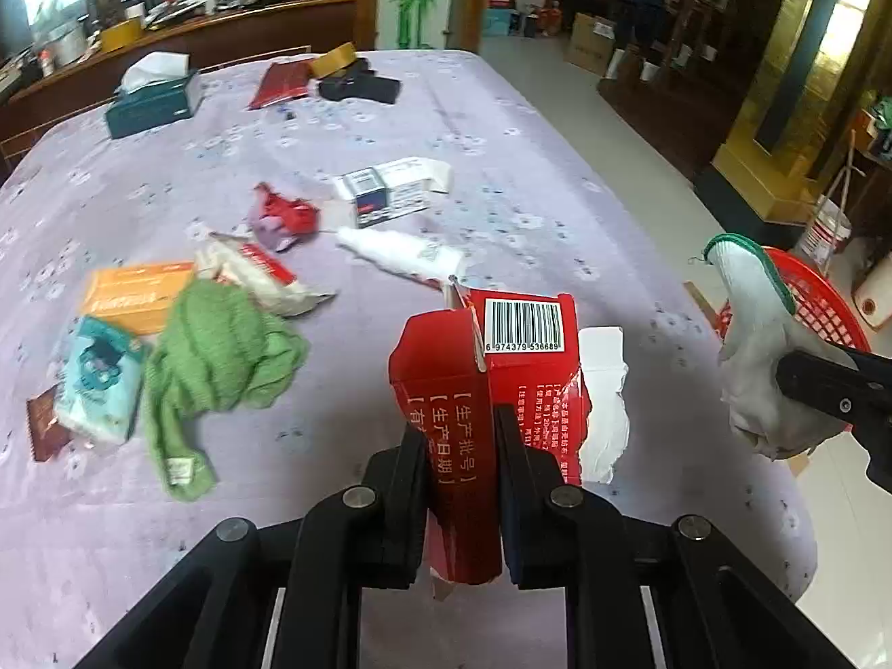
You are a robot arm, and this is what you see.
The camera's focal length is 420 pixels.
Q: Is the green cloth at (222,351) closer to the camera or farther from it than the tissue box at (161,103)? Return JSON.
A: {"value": "closer"}
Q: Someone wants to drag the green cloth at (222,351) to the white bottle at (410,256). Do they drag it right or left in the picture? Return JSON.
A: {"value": "right"}
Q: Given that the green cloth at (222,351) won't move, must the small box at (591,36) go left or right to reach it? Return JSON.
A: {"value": "left"}
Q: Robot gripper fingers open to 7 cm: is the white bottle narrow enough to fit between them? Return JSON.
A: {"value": true}
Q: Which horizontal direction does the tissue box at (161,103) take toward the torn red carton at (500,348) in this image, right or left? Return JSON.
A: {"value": "right"}
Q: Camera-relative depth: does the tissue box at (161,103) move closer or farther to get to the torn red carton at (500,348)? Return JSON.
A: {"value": "closer"}
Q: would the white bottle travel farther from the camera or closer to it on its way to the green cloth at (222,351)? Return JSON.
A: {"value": "closer"}
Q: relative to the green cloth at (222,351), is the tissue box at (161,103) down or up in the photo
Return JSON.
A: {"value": "up"}
